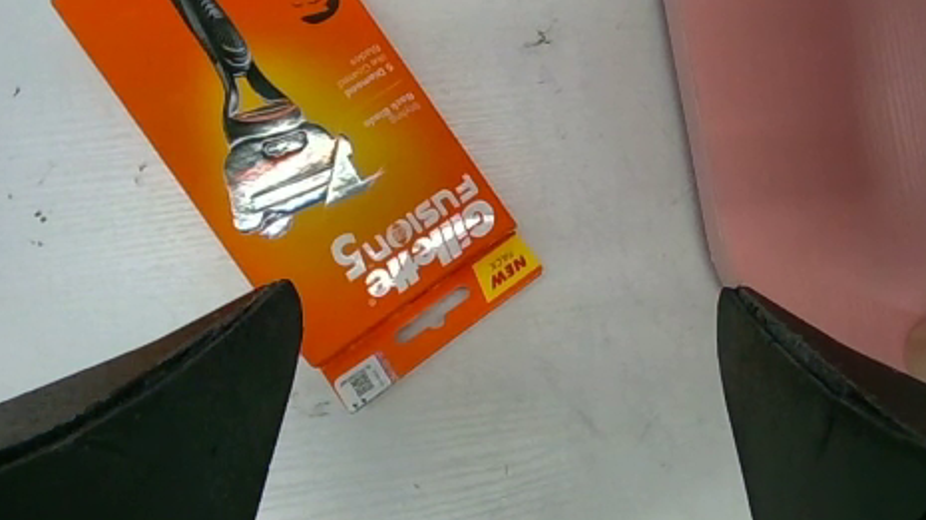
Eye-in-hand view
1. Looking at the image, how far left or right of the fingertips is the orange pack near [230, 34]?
119 mm to the left
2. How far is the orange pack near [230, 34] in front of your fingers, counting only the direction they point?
164 mm
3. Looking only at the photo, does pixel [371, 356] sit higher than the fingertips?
no
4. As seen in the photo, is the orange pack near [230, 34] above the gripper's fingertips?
yes
